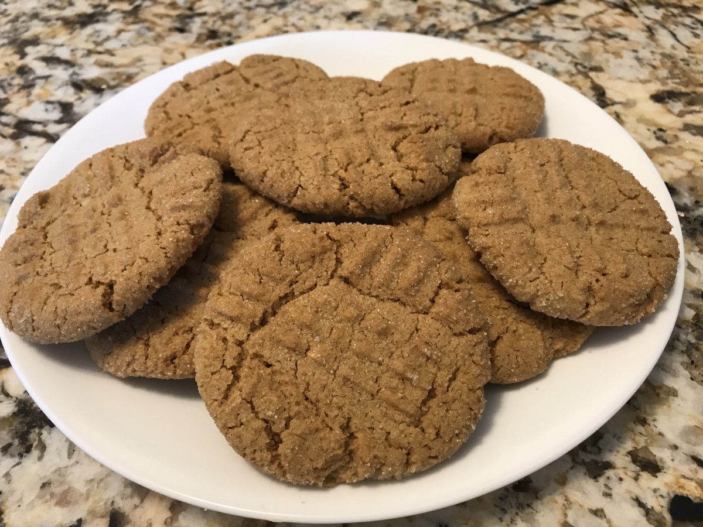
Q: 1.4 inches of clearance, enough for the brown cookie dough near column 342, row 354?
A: No.
